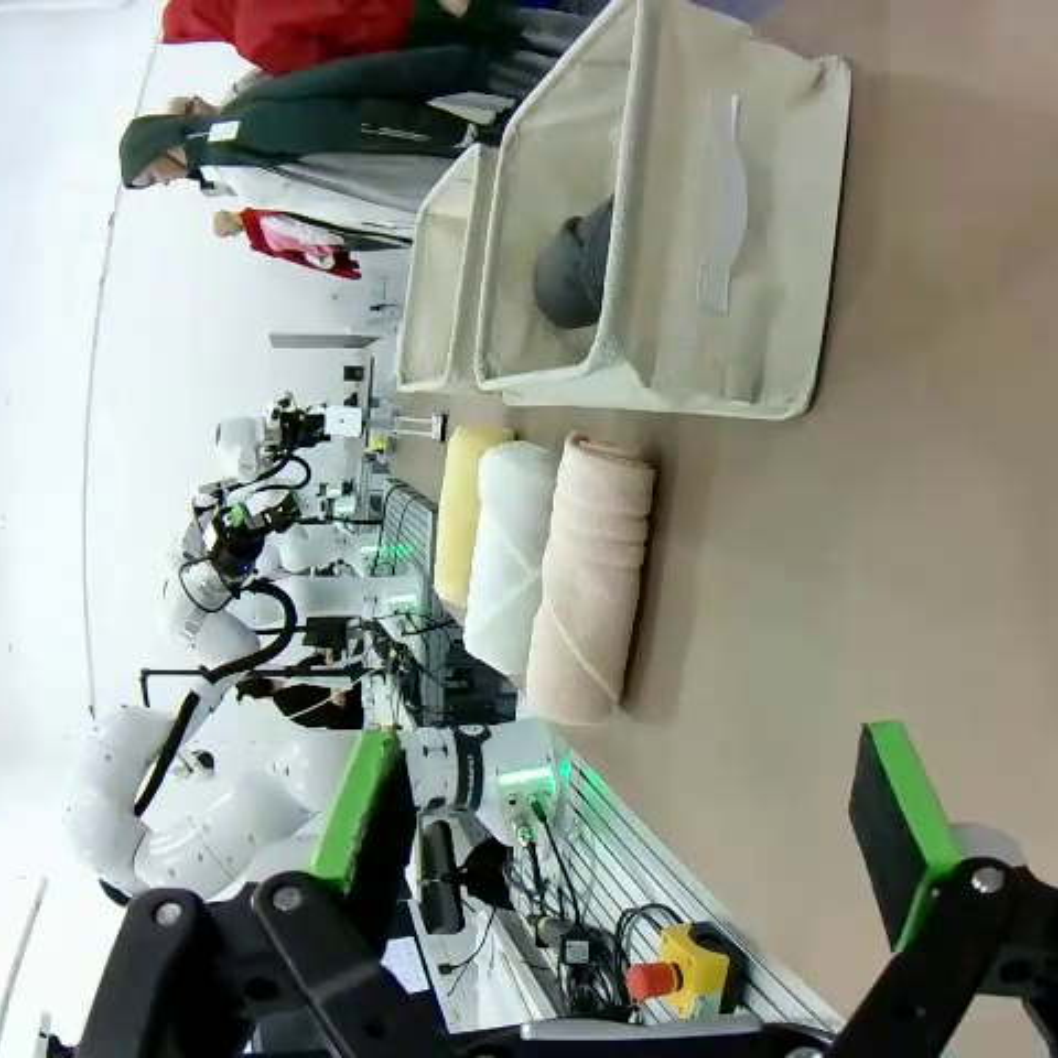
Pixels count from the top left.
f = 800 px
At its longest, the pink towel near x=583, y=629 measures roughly 0.21 m.
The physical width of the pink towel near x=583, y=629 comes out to 0.07 m.
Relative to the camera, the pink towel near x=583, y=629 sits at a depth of 0.57 m.
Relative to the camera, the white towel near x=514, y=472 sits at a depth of 0.70 m.
